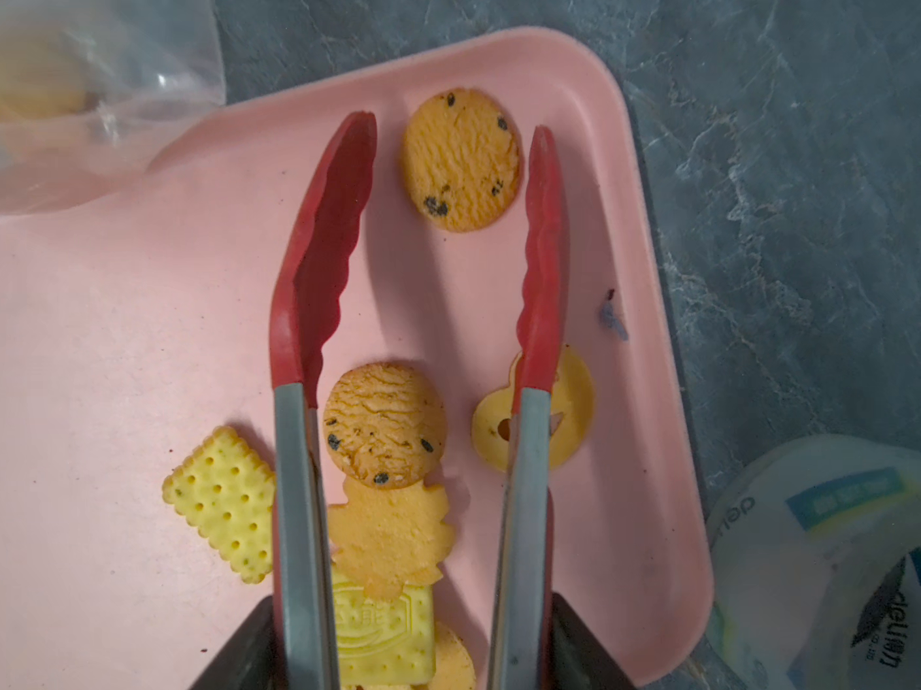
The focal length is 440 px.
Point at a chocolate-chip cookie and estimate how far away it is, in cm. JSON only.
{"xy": [461, 158], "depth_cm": 14.8}
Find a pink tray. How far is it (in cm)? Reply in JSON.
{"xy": [67, 408], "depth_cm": 15.6}
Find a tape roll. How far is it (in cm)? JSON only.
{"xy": [897, 612], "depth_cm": 17.8}
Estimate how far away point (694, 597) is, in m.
0.17
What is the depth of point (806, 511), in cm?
14.5
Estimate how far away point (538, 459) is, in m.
0.08
